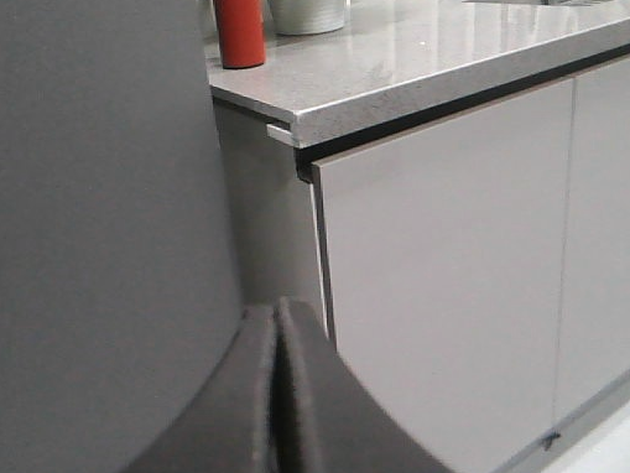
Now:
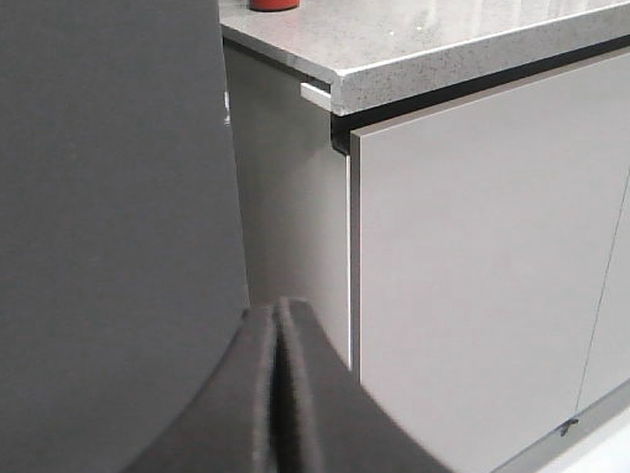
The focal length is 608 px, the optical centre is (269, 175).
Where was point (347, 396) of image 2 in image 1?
on the gripper
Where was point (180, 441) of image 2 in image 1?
on the gripper
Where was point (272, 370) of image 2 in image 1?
on the gripper
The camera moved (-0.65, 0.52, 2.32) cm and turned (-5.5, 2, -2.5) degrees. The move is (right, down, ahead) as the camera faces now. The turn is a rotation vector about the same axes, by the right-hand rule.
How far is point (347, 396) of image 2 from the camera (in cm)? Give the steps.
In image 1: it moves with the camera, so can't triangulate
Estimated depth: about 8.1 cm
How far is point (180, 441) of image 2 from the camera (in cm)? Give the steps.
In image 1: it moves with the camera, so can't triangulate
Estimated depth: about 7.1 cm
